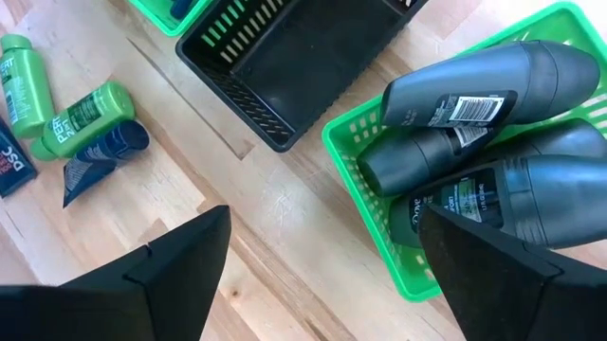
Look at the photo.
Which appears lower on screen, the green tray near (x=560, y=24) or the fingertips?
The fingertips.
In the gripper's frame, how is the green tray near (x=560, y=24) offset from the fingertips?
Right: 5.0 inches, up: 2.8 inches and forward: 3.3 inches.
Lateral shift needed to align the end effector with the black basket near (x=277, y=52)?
Left: 1.2 inches.
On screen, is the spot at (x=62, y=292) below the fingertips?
Yes.
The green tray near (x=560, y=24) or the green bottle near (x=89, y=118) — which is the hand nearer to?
The green tray.
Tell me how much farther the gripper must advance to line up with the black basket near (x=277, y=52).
6.9 inches.
